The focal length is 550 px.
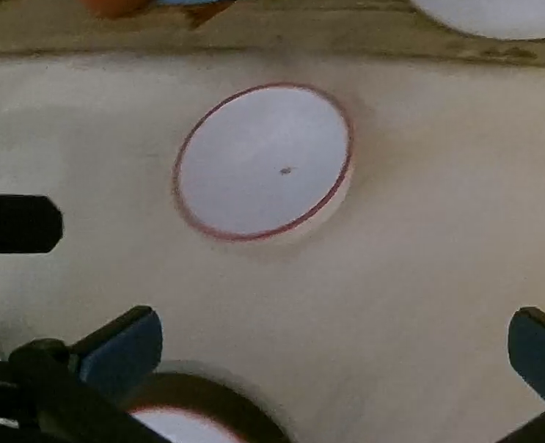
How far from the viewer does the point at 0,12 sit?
363mm

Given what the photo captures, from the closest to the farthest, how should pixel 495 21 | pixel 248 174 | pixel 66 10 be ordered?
pixel 495 21 < pixel 248 174 < pixel 66 10

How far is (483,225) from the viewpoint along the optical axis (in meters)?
0.227

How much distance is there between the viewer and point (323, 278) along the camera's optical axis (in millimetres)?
243

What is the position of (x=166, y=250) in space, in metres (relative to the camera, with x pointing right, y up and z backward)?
(-0.055, -0.015, -0.280)

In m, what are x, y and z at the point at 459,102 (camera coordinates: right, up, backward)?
(0.088, 0.056, -0.241)

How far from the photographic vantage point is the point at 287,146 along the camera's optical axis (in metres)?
0.274

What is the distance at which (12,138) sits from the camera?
37.5cm

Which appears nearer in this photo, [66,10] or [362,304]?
[362,304]

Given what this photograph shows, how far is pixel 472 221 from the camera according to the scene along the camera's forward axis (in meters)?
0.230

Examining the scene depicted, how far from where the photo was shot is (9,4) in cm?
36.3

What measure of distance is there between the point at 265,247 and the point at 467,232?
9.5cm

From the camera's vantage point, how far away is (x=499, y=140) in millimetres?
229

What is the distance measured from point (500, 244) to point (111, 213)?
8.29 inches

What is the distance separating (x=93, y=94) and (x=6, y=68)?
0.396ft

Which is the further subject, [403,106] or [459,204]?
[403,106]

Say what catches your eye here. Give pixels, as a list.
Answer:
- dark plate (249, 409)

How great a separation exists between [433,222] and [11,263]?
25.2 centimetres
